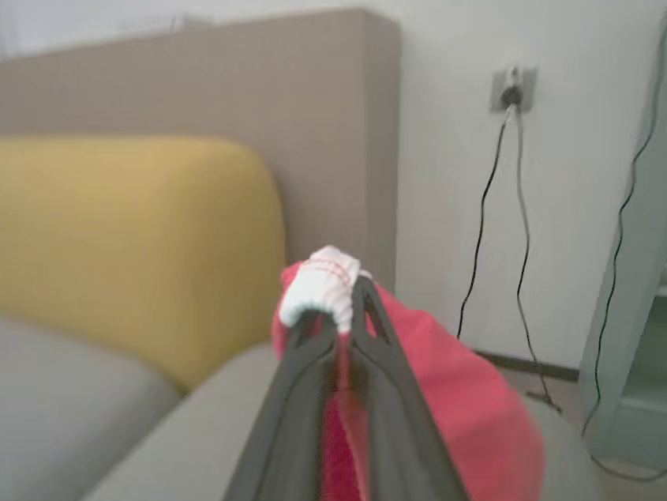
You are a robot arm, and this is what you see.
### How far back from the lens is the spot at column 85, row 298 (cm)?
Roughly 71.8 cm

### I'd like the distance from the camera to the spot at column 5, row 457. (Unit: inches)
Roughly 18.8 in

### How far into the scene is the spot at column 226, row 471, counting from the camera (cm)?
Roughly 41.4 cm

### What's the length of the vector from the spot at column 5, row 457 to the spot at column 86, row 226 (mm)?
Roughly 352 mm

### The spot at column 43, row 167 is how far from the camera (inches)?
Roughly 27.5 in

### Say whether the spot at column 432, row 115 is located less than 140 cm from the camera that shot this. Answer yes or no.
Yes

